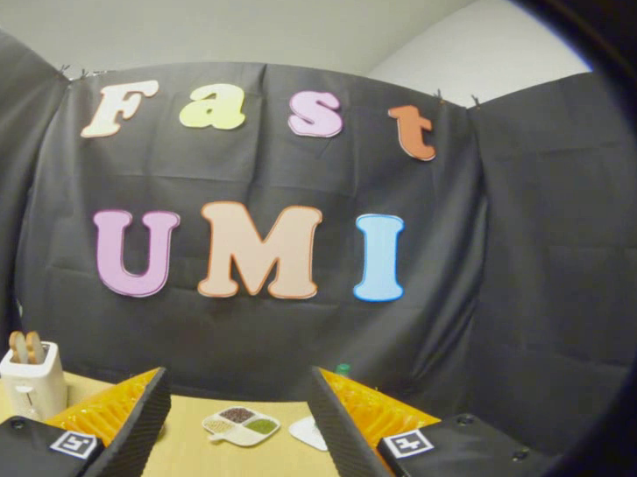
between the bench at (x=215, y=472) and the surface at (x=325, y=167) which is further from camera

surface at (x=325, y=167)

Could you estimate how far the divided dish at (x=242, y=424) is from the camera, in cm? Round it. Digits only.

52

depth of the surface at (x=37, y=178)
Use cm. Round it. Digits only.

70

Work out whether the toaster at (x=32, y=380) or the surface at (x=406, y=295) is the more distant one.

surface at (x=406, y=295)

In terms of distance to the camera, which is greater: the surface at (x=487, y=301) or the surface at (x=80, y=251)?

surface at (x=487, y=301)

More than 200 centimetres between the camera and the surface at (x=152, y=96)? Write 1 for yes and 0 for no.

0

